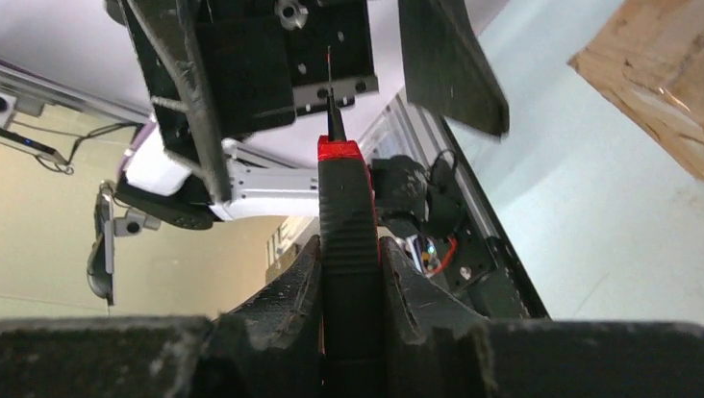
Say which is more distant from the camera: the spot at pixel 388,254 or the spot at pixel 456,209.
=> I'd go with the spot at pixel 456,209.
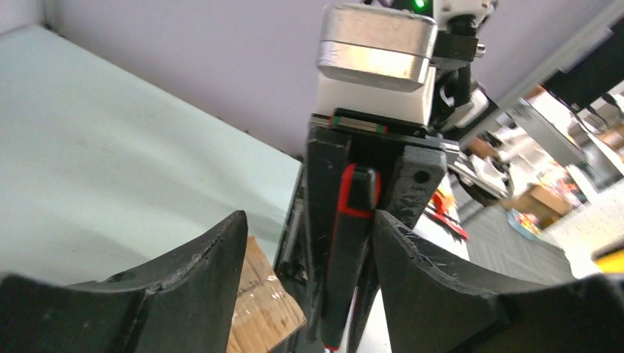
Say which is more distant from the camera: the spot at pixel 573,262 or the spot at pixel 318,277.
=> I'd go with the spot at pixel 573,262.
